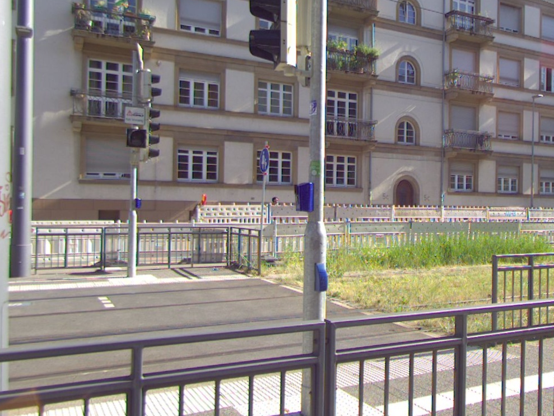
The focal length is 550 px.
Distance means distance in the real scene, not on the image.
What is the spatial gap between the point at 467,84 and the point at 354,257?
21382mm

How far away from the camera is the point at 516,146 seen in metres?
32.4

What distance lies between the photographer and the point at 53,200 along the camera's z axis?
2312cm

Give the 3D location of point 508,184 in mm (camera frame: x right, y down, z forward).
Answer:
(14223, -1404, 32408)

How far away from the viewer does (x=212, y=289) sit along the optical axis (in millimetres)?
9973

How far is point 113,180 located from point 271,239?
11.6 meters

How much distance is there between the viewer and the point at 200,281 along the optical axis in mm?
10755

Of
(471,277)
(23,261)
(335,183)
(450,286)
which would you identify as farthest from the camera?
(335,183)

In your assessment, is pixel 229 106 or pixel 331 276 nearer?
pixel 331 276

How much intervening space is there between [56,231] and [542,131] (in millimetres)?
30571

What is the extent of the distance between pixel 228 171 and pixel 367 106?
26.8 feet

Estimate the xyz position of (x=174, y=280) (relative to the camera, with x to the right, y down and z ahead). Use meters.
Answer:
(-1.90, 1.30, 10.85)

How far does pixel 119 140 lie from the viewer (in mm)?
24272

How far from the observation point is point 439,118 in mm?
30049

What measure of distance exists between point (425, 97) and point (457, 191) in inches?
215

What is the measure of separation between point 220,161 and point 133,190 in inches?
154

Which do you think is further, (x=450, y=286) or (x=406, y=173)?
(x=406, y=173)

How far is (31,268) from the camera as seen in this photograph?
12.4 metres

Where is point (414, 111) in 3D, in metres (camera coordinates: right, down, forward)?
(7.55, -5.06, 29.43)

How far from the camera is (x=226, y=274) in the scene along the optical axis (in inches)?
459

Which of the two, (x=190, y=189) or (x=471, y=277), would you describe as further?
(x=190, y=189)

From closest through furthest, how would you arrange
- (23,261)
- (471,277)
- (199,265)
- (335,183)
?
(471,277) → (23,261) → (199,265) → (335,183)

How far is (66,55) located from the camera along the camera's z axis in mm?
23179
